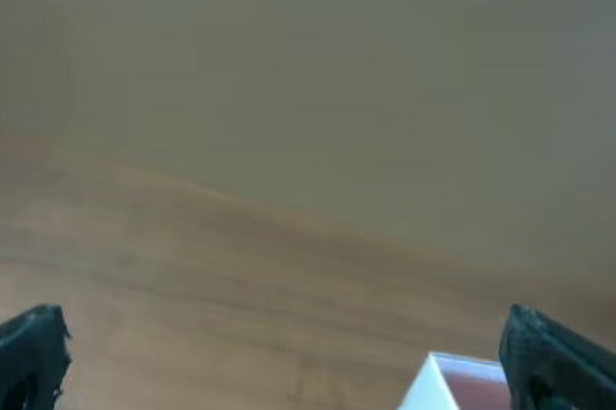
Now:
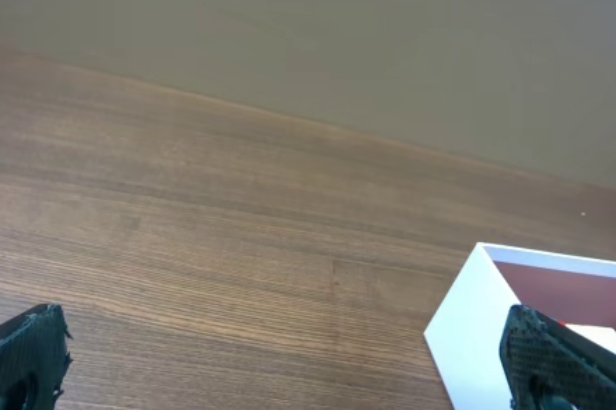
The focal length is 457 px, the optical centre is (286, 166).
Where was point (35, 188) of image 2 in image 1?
[25, 279]
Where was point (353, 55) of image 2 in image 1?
[330, 154]
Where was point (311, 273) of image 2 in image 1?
[281, 372]
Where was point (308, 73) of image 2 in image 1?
[289, 168]
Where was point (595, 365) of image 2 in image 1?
on the gripper
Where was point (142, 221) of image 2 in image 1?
[123, 316]
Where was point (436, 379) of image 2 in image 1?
out of view
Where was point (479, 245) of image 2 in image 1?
[432, 356]
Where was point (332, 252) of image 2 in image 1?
[302, 350]
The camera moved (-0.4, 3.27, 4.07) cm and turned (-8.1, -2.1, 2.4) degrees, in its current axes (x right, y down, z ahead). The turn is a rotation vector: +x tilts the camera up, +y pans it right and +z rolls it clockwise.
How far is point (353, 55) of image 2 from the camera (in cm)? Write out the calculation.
Same point in image 1: (330, 154)
Lens distortion: small
With the camera's turn undone = (330, 154) rotated by (8.1, 2.1, -2.4) degrees = (346, 86)
Parallax in y = 86 − 55 = 31 px
Pixels from centre = 86 − 166 = -80 px
Depth = (focal length × move down − pixels from centre × move ahead) / parallax = (457 × 3.27 − (-80) × 4.07) / 31 = (1494.39 − (-325.6)) / 31 = 1819.99 / 31 = 58.7 cm
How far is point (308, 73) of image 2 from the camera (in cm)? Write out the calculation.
Same point in image 1: (289, 168)
Lens distortion: small
With the camera's turn undone = (289, 168) rotated by (8.1, 2.1, -2.4) degrees = (305, 102)
Parallax in y = 102 − 73 = 29 px
Pixels from centre = 102 − 166 = -64 px
Depth = (focal length × move down − pixels from centre × move ahead) / parallax = (457 × 3.27 − (-64) × 4.07) / 29 = (1494.39 − (-260.48)) / 29 = 1754.87 / 29 = 60.5 cm
